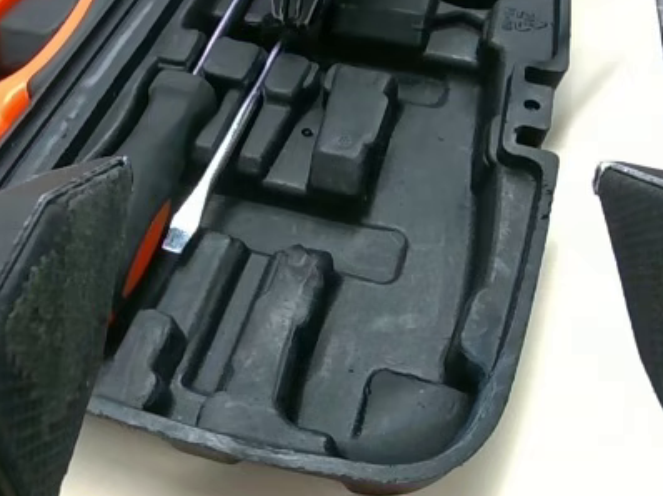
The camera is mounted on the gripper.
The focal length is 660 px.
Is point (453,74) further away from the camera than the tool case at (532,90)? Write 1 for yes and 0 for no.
1
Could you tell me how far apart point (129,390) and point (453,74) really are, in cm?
15.6
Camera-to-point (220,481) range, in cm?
17.3
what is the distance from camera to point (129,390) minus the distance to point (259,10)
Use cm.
-8.9
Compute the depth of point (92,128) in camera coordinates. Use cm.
20.0
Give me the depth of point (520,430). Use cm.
17.9
